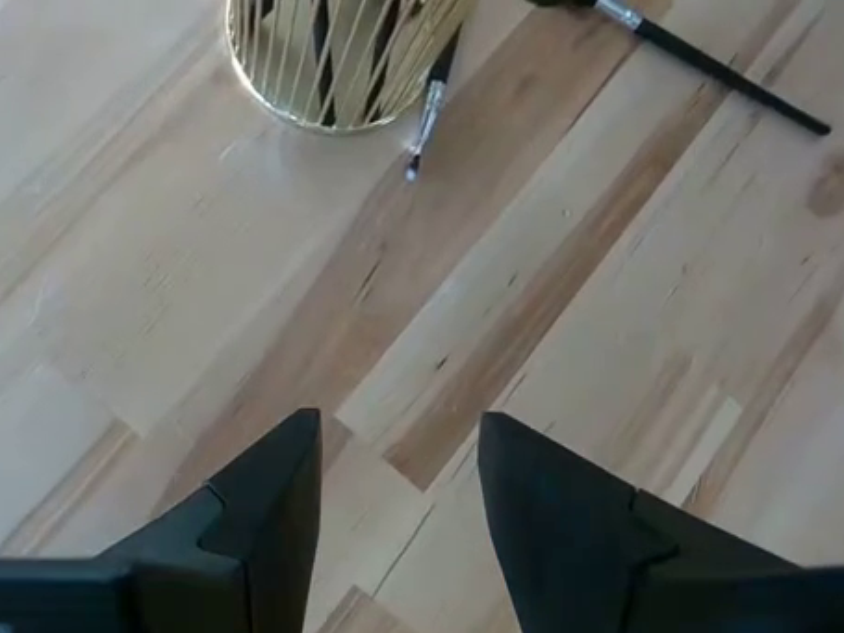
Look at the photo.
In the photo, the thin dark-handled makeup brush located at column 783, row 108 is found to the right of the gripper.
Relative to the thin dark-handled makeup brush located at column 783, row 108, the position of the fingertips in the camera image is lower.
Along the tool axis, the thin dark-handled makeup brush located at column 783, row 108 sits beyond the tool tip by 18.3 cm.
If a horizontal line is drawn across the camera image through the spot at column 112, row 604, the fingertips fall above it.
